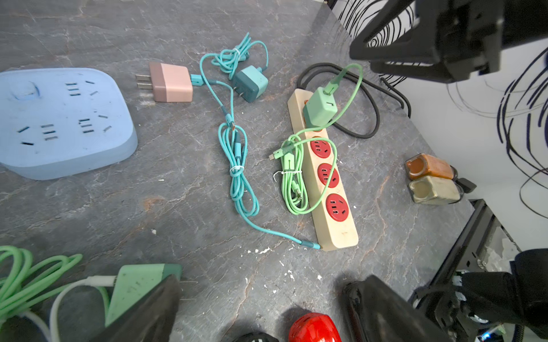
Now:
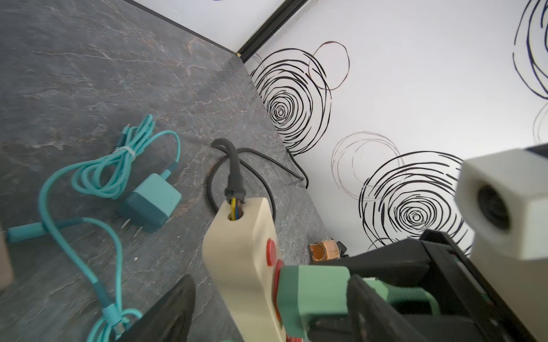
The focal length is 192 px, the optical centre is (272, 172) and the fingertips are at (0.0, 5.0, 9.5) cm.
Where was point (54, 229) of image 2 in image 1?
[207, 82]
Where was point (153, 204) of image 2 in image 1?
[253, 81]
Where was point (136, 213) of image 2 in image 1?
[242, 83]
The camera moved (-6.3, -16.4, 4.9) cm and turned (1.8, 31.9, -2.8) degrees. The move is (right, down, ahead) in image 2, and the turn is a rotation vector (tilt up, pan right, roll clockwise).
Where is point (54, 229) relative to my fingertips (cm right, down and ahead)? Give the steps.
In image 1: (207, 82)
Lens distortion: small
Without the rotation = (207, 82) rotated by (-1.8, -31.9, 2.8) degrees = (50, 41)
Disparity in y = 41 - 229 = -188 px
Pixels from centre = 41 - 172 = -131 px
Depth = (focal length · move down - pixels from centre · move ahead) / disparity = (192 · (-16.4) - (-131) · 4.9) / (-188) = (-3148.8 - (-641.9)) / (-188) = -2506.9 / (-188) = 13.3 cm
Right of the camera ≈ -15.1 cm
Down from the camera ≈ 3.7 cm
Offset = (right, down, depth) - fingertips = (-15.1, 3.7, 13.3) - (0.0, 5.0, 9.5) = (-15.1, -1.3, 3.8) cm
Is that point where the fingertips would close? no
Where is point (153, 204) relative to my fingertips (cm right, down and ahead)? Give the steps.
In image 1: (253, 81)
Lens distortion: small
Without the rotation = (253, 81) rotated by (-1.8, -31.9, 2.8) degrees = (132, 63)
Disparity in y = 63 - 204 = -141 px
Pixels from centre = 63 - 172 = -109 px
Depth = (focal length · move down - pixels from centre · move ahead) / disparity = (192 · (-16.4) - (-109) · 4.9) / (-141) = (-3148.8 - (-534.1)) / (-141) = -2614.7 / (-141) = 18.5 cm
Right of the camera ≈ -11.4 cm
Down from the camera ≈ 2.9 cm
Offset = (right, down, depth) - fingertips = (-11.4, 2.9, 18.5) - (0.0, 5.0, 9.5) = (-11.4, -2.1, 9.0) cm
Is that point where the fingertips would close? no
